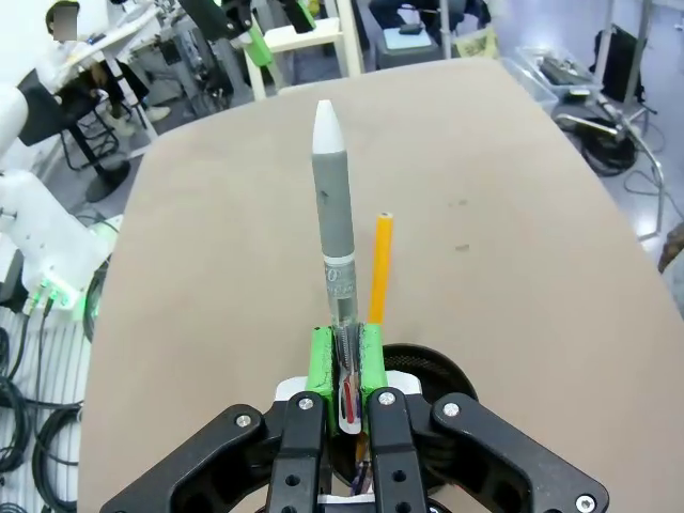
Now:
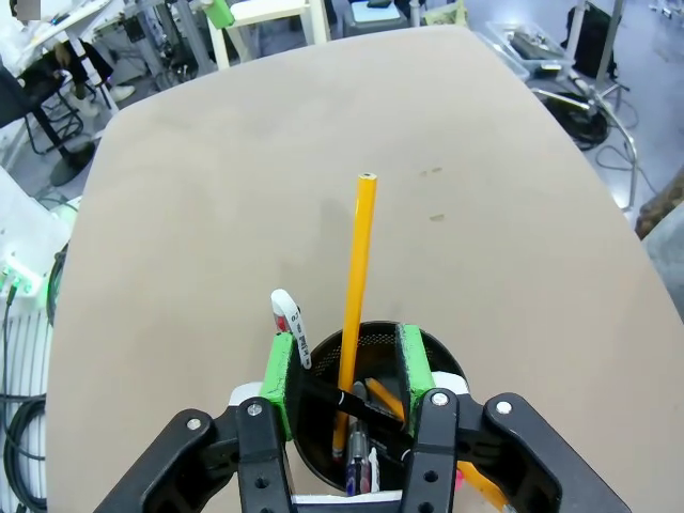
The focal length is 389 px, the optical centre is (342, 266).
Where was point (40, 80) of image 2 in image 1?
[76, 98]
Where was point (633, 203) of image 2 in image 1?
[660, 229]
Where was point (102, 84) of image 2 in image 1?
[138, 105]
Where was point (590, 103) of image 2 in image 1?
[618, 128]
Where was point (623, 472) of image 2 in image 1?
[631, 493]
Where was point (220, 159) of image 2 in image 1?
[258, 188]
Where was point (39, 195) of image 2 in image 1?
[73, 210]
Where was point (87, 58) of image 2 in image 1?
[123, 78]
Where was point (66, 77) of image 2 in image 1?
[103, 96]
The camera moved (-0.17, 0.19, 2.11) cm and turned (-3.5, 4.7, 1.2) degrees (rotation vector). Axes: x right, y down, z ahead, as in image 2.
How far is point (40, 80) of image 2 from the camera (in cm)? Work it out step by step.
Same point in image 1: (76, 98)
Lens distortion: too large to triangulate
Depth ≈ 144.8 cm
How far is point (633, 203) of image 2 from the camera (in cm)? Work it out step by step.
Same point in image 1: (660, 229)
Lens distortion: too large to triangulate
Depth ≈ 124.6 cm
